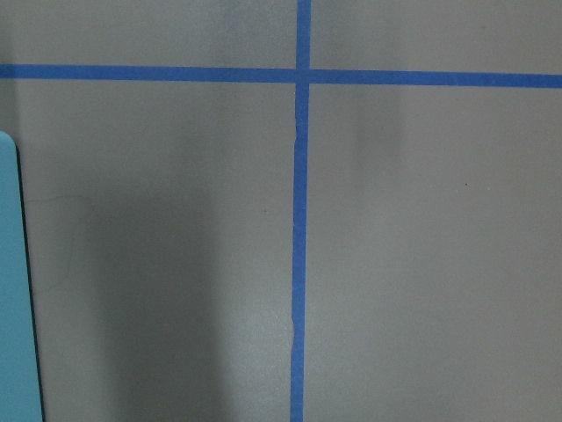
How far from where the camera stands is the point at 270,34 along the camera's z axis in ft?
0.966

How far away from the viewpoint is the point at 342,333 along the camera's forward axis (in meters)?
0.315

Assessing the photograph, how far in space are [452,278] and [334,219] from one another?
104 millimetres

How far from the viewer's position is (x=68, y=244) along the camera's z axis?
0.302 m

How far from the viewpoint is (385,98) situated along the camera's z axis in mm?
301

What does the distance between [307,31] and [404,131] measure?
0.102 m

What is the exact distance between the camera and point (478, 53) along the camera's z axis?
0.986 ft

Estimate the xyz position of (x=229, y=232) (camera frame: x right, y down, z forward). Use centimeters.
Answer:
(-3.9, 1.7, 30.5)

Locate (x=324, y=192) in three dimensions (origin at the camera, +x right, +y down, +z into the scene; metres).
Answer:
(0.033, -0.012, 0.305)

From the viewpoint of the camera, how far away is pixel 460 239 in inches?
12.28

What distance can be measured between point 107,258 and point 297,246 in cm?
14.3

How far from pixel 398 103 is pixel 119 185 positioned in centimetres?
21.5

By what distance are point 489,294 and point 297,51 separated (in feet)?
0.778

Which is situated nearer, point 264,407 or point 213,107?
point 213,107

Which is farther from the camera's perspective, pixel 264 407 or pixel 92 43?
pixel 264 407

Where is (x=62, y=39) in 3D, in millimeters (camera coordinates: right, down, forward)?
(-157, -122, 289)

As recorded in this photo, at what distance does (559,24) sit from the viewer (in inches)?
11.84

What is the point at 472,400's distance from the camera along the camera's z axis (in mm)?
324

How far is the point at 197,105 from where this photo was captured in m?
0.297
